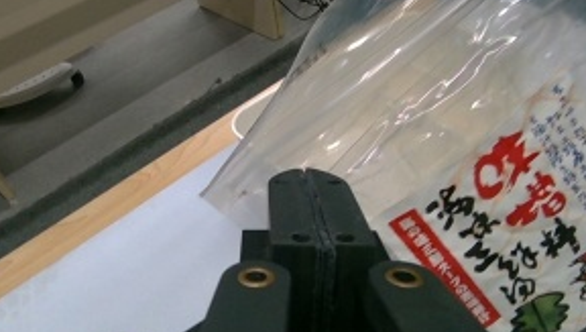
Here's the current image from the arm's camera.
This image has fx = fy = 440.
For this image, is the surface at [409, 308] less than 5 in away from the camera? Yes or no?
Yes.
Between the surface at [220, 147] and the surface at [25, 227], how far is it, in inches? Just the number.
42.2
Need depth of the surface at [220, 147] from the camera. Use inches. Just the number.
20.0
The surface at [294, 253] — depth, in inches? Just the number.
3.2
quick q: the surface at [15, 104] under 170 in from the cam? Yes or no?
Yes.
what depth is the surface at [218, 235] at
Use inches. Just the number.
15.7
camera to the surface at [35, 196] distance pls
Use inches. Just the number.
53.3
